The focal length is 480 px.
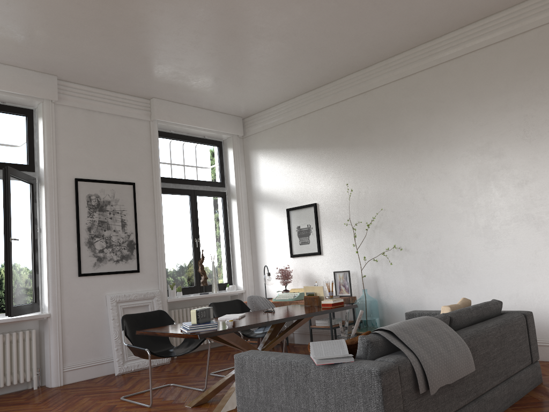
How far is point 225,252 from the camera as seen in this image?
8.46m

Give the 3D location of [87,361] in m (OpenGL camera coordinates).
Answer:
(-2.44, -1.89, -6.21)

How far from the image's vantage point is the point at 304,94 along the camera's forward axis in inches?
302

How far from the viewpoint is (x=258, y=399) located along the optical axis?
127 inches

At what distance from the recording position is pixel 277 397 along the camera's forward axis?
3.11 m

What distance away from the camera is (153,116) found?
7.32m

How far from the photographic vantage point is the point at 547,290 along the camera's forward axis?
5175 mm

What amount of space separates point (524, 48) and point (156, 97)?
5.04 m

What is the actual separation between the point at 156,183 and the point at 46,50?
2.39 m

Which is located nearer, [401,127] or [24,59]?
[24,59]

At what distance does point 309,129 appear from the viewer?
7.62 metres

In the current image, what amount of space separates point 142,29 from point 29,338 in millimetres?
3996

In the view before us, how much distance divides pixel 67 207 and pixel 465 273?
5169mm

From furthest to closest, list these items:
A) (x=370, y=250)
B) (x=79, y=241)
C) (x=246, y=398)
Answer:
1. (x=370, y=250)
2. (x=79, y=241)
3. (x=246, y=398)

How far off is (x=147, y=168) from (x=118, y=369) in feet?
9.58

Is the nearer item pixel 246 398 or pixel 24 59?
pixel 246 398

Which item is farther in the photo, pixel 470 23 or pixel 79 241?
pixel 79 241

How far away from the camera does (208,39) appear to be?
567 cm

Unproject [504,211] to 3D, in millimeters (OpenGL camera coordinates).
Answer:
(2665, 61, -5501)

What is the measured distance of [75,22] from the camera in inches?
199

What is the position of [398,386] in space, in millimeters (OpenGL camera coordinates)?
(695, -957, -2674)

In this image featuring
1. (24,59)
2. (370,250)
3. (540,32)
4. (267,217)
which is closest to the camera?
(540,32)

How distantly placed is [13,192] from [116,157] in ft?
5.14
